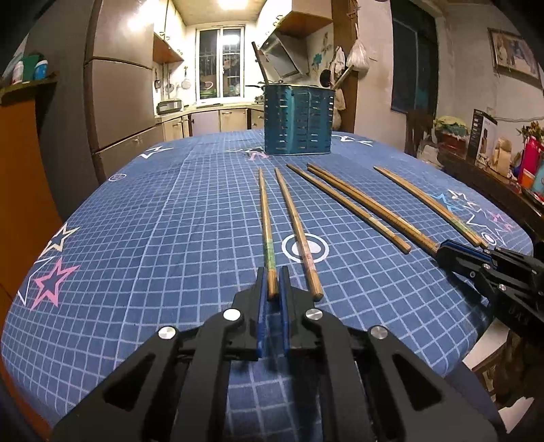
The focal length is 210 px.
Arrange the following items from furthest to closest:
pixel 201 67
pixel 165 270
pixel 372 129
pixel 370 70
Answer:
pixel 201 67
pixel 372 129
pixel 370 70
pixel 165 270

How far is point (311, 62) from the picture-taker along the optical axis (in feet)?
5.381

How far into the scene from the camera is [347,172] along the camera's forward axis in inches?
12.38

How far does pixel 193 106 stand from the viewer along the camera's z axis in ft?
8.634

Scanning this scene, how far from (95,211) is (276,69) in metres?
2.842

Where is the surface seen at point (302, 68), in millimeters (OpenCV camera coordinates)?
(302, -1639, 1728)

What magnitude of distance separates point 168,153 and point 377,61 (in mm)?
1587

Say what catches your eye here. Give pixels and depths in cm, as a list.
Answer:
- teal slotted utensil holder [299,119]: 35.5 cm
- green-banded chopstick [265,217]: 19.1 cm
- blue grid tablecloth [153,220]: 19.3 cm

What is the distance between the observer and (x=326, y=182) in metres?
0.277

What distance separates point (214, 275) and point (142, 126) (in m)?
1.019

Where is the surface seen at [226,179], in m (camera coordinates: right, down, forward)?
(-0.064, -0.063, 0.280)

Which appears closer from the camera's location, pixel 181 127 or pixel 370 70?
pixel 370 70

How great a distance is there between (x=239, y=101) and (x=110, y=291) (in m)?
3.511

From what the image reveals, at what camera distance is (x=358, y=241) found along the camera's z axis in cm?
16.7

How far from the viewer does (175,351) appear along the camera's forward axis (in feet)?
0.193

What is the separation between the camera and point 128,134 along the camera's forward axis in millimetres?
665

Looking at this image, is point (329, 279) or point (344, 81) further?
point (344, 81)

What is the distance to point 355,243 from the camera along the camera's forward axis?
16.4 centimetres
